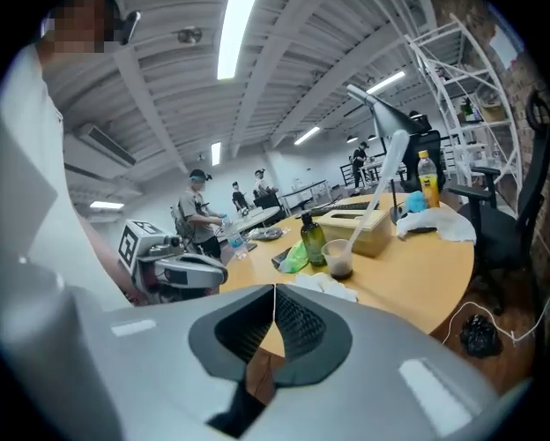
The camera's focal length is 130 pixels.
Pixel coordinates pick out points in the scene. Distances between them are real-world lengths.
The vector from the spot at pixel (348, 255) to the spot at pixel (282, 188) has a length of 4.94 metres.
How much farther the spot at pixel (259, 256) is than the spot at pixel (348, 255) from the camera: 0.33 metres.
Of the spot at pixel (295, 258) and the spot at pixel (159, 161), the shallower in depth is the spot at pixel (295, 258).
